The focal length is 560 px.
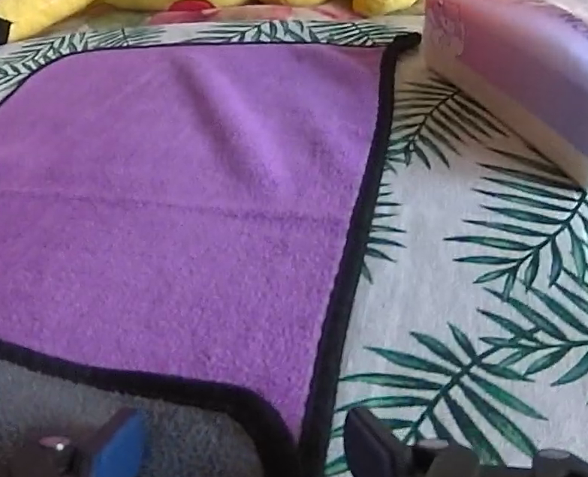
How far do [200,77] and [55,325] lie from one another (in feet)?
0.627

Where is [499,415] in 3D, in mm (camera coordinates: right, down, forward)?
(66, 55, 162)

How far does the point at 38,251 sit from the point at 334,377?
0.144 meters

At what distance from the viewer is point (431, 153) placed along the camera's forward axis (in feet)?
0.876

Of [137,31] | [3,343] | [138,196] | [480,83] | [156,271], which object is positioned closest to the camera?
[3,343]

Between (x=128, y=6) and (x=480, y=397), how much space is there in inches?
19.27

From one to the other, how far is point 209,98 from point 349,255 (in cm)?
14.6

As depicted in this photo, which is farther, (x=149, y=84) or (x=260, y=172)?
(x=149, y=84)

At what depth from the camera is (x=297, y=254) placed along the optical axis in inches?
8.50

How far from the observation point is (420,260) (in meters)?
0.214

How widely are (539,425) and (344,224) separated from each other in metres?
0.110

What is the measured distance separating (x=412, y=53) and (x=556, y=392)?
257 millimetres

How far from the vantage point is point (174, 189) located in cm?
25.3

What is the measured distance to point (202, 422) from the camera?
0.141 meters

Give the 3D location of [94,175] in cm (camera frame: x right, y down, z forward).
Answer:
(-10.0, -3.3, 26.8)

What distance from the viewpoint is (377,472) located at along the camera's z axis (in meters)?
0.098

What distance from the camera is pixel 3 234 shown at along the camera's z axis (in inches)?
9.54

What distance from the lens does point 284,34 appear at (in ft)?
1.282

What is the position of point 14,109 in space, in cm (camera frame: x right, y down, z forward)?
(-19.0, -9.4, 34.3)

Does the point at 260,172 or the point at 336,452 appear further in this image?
the point at 260,172

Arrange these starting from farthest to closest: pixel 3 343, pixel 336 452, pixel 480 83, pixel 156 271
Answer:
pixel 480 83
pixel 156 271
pixel 3 343
pixel 336 452

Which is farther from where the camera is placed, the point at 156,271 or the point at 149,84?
the point at 149,84

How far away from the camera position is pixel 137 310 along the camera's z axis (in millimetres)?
201
